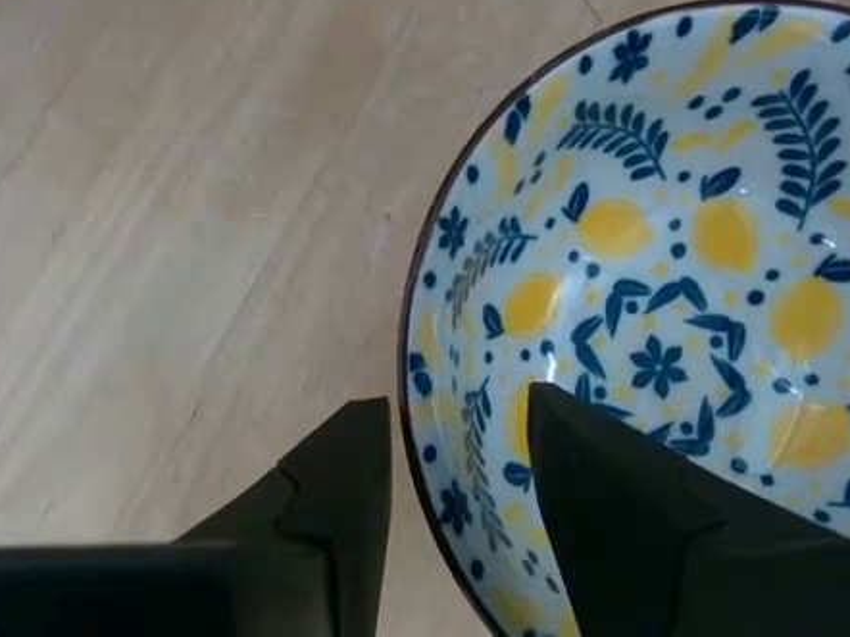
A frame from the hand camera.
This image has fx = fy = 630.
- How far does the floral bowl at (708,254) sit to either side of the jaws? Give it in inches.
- Should be 2.5 inches right.
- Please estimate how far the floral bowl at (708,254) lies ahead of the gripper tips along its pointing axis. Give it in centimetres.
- It's 4.4 centimetres.
